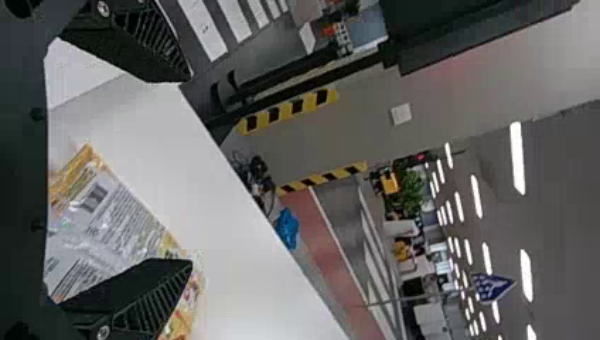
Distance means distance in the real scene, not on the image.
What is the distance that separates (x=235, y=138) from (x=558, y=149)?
11.226 ft

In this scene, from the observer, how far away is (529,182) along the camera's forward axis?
4.171 m

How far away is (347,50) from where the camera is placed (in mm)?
13650

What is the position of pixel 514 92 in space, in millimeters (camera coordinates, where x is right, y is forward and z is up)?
(1377, 2002, 499)

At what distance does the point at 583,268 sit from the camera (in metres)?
3.614

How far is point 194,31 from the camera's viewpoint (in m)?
2.147

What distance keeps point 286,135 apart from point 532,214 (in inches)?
162.45

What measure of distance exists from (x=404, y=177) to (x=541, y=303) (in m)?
4.674

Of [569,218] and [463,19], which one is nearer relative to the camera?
[463,19]

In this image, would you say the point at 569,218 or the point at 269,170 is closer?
the point at 269,170

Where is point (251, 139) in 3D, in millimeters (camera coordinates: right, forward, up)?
(-422, 2426, 230)

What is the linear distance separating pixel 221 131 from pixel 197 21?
2.772ft

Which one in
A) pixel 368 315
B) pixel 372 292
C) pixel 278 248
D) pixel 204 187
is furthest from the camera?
pixel 372 292

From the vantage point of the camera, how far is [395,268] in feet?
31.026

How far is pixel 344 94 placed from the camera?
2.157 meters

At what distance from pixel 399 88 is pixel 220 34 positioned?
5.037ft

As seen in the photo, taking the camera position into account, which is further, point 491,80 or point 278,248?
point 491,80

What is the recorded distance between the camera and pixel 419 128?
2.191 meters

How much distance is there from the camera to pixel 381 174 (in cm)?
914.9

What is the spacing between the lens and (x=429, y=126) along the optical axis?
2178mm

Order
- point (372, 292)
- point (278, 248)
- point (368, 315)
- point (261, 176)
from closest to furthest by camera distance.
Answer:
point (278, 248) → point (261, 176) → point (368, 315) → point (372, 292)

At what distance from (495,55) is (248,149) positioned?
1809 mm

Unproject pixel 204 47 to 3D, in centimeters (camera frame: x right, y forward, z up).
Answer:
(-72.9, 222.5, 88.2)
